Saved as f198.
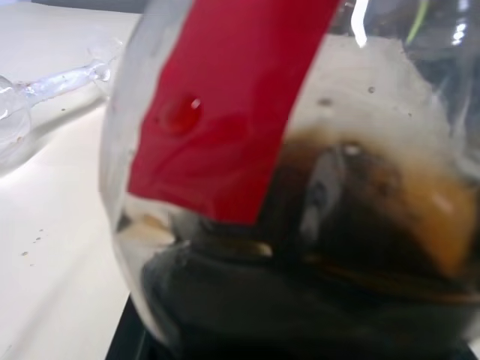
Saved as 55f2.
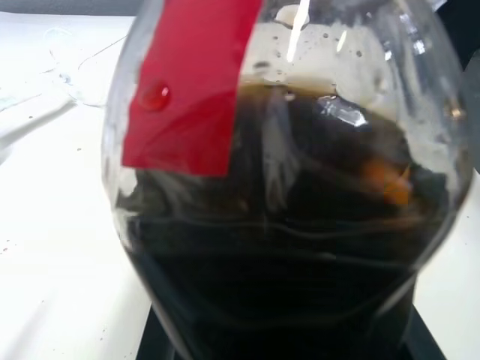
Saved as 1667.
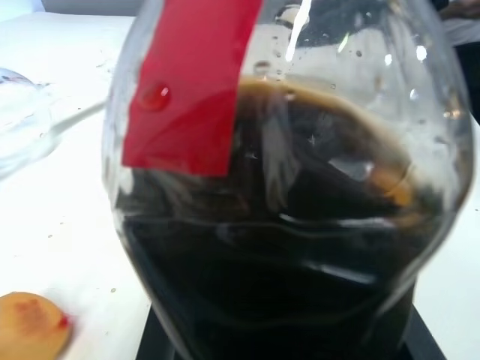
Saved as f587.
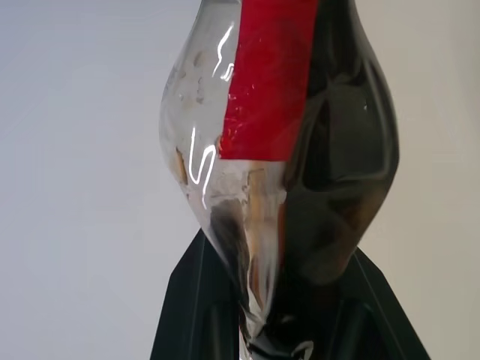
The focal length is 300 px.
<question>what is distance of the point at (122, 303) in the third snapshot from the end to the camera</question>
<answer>The point at (122, 303) in the third snapshot from the end sits about 5.2in away.</answer>
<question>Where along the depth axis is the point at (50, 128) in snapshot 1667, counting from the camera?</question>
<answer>It's 9.7in away.</answer>
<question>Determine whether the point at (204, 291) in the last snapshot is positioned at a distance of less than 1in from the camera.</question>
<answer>No</answer>
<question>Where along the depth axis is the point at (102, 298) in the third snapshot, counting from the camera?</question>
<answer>5.4in from the camera.</answer>
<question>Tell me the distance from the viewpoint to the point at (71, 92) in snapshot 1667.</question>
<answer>Close to 12.0in.</answer>
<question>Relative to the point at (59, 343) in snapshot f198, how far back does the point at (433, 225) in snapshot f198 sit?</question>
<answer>Something like 0.9in.</answer>
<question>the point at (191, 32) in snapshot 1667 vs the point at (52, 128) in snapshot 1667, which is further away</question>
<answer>The point at (52, 128) in snapshot 1667 lies farther out.</answer>
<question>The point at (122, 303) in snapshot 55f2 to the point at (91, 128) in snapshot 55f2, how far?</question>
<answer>I get 6.4in.</answer>
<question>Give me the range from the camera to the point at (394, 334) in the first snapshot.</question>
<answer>3.4in from the camera.</answer>
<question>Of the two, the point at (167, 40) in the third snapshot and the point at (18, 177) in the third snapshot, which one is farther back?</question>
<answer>I'd go with the point at (18, 177) in the third snapshot.</answer>
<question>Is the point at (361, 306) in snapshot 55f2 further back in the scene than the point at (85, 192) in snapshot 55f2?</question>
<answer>No</answer>
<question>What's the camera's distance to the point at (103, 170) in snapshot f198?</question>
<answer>Somewhere near 6.3in.</answer>
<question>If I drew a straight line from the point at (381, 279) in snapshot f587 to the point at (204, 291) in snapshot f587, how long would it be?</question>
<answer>About 1.6in apart.</answer>
